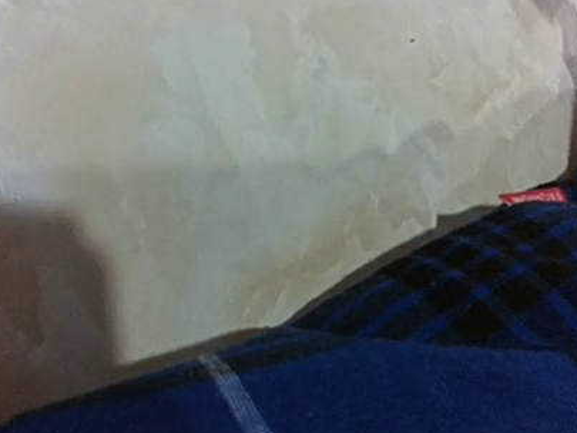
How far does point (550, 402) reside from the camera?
0.055m

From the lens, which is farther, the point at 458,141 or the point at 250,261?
the point at 458,141

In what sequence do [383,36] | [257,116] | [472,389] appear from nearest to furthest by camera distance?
[472,389]
[257,116]
[383,36]

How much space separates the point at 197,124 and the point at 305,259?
0.131 ft

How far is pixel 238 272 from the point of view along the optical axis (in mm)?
103

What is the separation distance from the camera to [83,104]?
0.087 m

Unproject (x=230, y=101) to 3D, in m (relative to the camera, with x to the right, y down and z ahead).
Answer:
(-0.013, -0.026, 0.106)

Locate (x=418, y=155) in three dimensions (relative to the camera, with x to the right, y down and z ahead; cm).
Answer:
(3.9, -1.8, 14.3)

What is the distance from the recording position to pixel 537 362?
0.205 ft

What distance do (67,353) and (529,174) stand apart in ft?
0.600

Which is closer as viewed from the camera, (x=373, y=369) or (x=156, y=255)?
(x=373, y=369)

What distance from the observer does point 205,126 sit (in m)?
0.102

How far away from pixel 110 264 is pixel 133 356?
0.060ft

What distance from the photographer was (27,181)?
79 mm

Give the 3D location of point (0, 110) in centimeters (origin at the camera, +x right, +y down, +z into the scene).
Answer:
(-5.3, -1.9, 7.7)

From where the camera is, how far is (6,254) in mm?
76

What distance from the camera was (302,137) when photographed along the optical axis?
0.118 meters

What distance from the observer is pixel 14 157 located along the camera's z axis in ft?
0.257

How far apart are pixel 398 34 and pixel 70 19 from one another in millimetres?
101

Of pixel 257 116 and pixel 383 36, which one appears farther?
pixel 383 36

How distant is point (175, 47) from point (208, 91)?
12mm

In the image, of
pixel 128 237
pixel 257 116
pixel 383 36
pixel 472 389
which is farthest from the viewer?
pixel 383 36

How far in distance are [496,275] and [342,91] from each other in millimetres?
64
